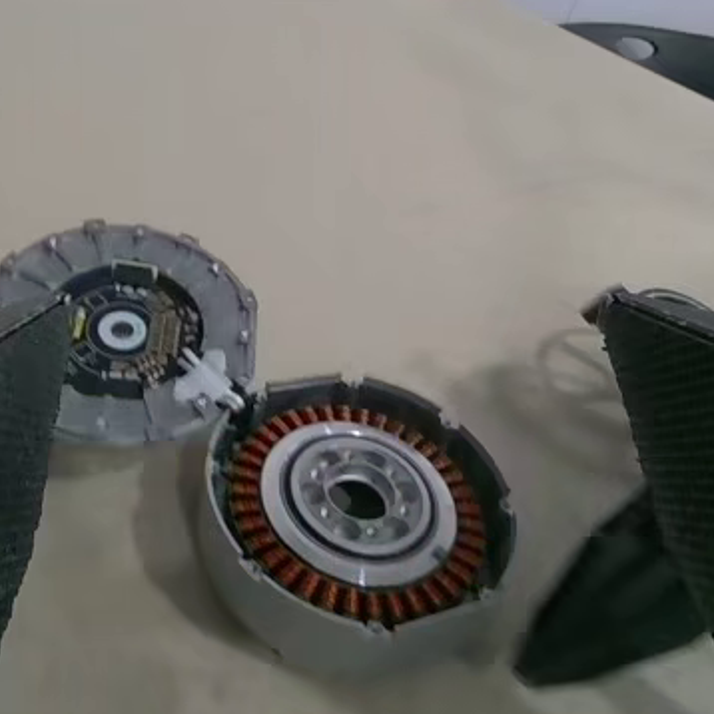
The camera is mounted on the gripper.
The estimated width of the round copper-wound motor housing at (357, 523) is 8.0 cm.
